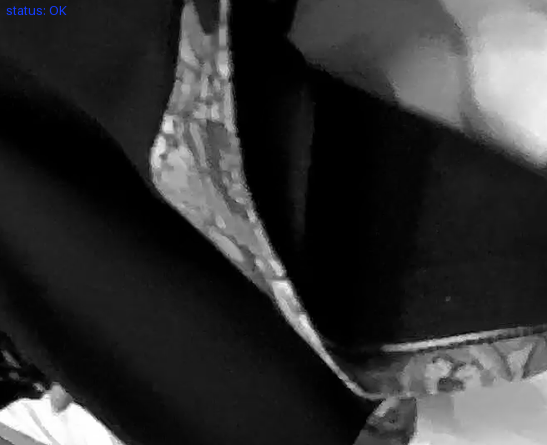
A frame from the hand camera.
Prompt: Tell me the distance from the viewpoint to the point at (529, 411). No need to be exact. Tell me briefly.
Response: Estimated at 11 in.

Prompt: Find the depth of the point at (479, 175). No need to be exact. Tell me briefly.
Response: Estimated at 7 in.

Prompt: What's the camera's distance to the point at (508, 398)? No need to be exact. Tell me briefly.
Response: 11 in, roughly.

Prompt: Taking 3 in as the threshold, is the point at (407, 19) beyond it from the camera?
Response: Yes

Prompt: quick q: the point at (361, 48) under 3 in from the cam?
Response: No

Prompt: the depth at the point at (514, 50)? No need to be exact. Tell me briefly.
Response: The depth is 7 in.

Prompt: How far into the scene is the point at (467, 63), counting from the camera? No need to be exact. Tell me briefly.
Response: I'd estimate 8 in.

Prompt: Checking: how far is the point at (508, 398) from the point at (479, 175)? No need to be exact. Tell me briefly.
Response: That's roughly 6 in.

